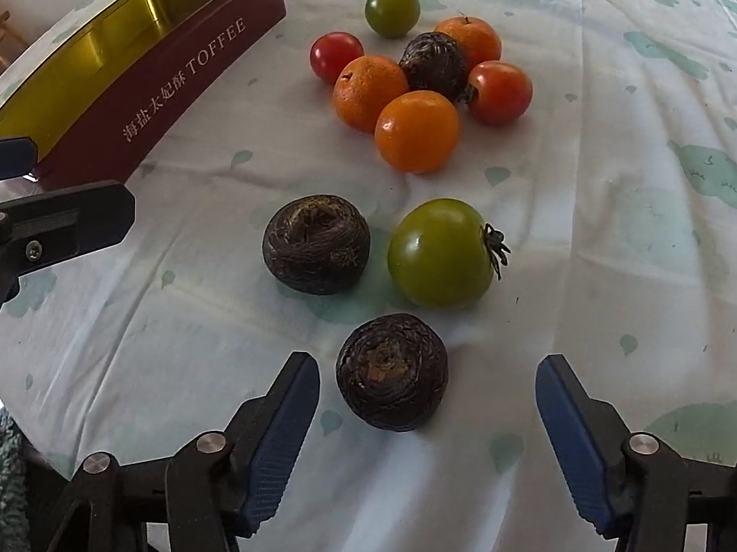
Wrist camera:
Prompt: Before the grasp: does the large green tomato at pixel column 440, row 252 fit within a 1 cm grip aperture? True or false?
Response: false

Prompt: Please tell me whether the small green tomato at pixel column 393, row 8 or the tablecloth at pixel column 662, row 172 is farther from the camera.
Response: the small green tomato

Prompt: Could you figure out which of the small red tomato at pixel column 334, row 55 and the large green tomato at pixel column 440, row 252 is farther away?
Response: the small red tomato

